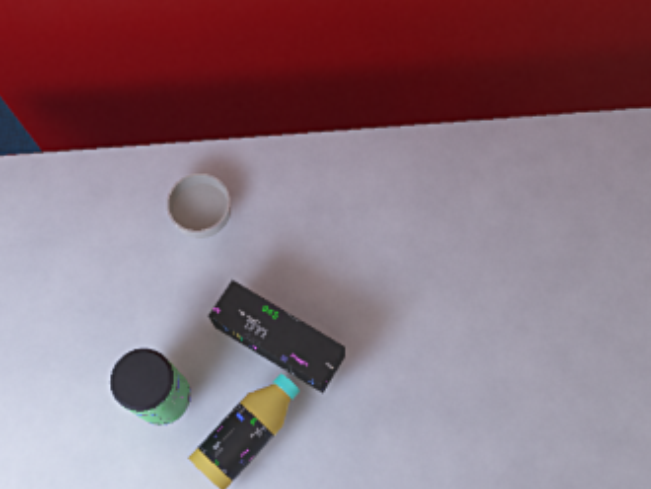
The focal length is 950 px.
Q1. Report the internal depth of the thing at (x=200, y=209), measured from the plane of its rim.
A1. 2.4 centimetres.

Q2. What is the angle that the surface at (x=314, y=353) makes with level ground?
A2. 0°.

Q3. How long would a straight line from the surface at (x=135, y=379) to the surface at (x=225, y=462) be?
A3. 13.7 centimetres.

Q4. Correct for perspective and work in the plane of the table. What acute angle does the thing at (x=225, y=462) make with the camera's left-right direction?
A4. 48°.

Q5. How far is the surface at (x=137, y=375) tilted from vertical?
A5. 90°.

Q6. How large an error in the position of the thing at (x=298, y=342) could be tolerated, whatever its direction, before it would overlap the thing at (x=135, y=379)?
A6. 6.6 centimetres.

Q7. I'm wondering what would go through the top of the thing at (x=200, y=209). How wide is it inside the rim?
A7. 7.1 centimetres.

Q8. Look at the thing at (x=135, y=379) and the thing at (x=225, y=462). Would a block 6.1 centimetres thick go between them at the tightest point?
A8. Nope.

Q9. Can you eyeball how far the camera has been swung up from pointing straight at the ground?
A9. 18°.

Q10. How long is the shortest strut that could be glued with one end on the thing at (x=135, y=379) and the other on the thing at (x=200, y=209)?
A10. 16.0 centimetres.

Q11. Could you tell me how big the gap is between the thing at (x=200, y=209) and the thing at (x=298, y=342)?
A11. 7.9 centimetres.

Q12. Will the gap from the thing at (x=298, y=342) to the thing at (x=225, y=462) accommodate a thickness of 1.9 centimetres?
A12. Nope.

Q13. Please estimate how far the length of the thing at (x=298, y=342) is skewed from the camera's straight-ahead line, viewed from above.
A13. 55°.

